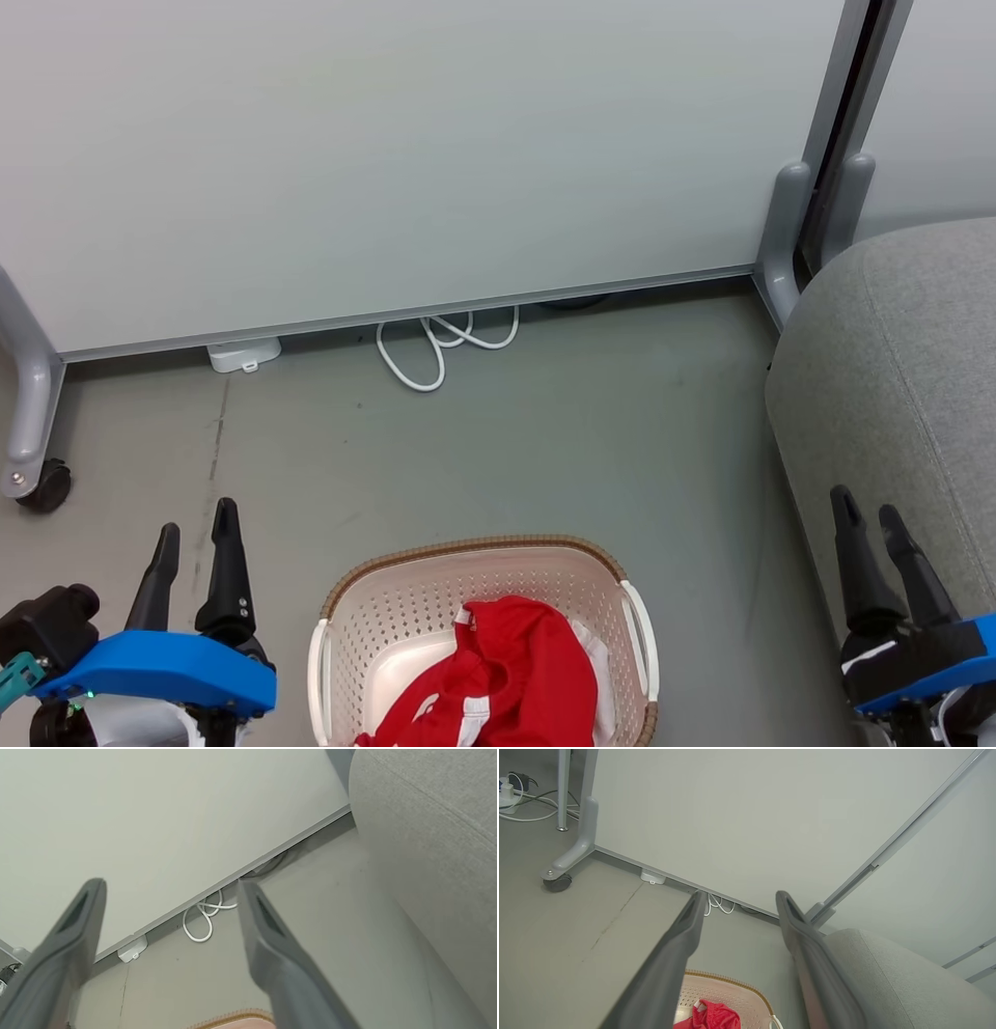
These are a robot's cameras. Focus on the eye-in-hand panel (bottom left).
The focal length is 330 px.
- What distance separates point (142, 851) from point (157, 765) in cm? Tell me briefly.
- It comes to 20.4 centimeters.
- whats closer to the camera point (424, 766) or point (142, 851)
Tell me briefly.
- It's point (424, 766).
- What is the depth separation between point (157, 765) and point (323, 835), the farther of the two in cm? Tell me briefly.
- Point (323, 835) sits 25.9 centimeters further back.
- Give an estimate of the distance between point (435, 769) and point (323, 835). Use cm. Tell me briefly.
- Close to 57.1 centimeters.
